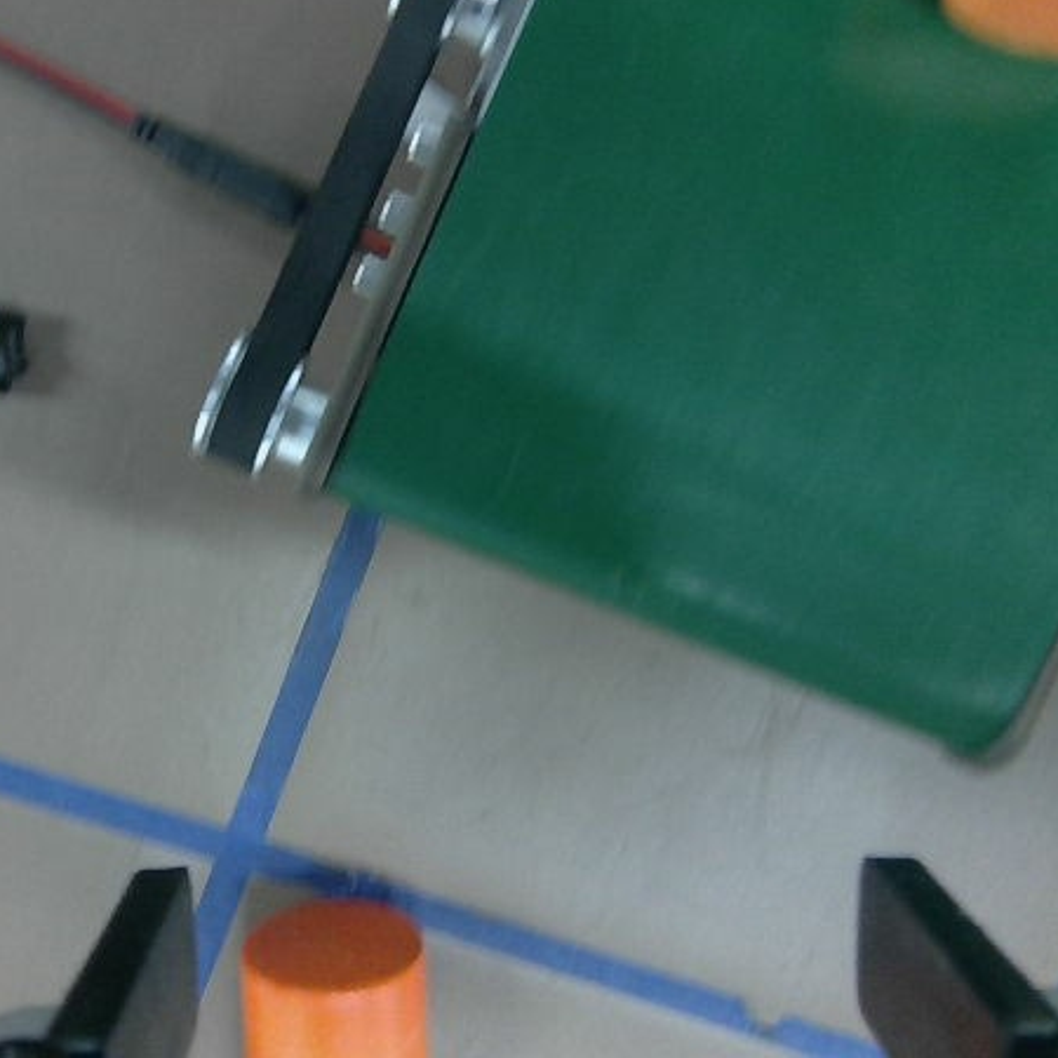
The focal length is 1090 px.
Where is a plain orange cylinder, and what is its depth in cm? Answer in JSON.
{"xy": [335, 969], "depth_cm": 26.1}
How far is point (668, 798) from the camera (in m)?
0.298
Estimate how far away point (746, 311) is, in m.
0.210
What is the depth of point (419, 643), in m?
0.289
